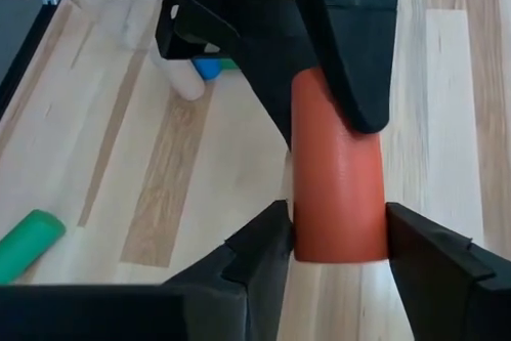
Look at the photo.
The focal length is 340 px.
To put the blue block at pixel (207, 68) on the opposite side of the green cylinder at pixel (39, 229) in the camera's view, should it be moved left or right? Answer: left
To widen the gap between the blue block at pixel (207, 68) and the green cylinder at pixel (39, 229) by moving only the green cylinder at pixel (39, 229), should it be shoved left or right in the image? Answer: left
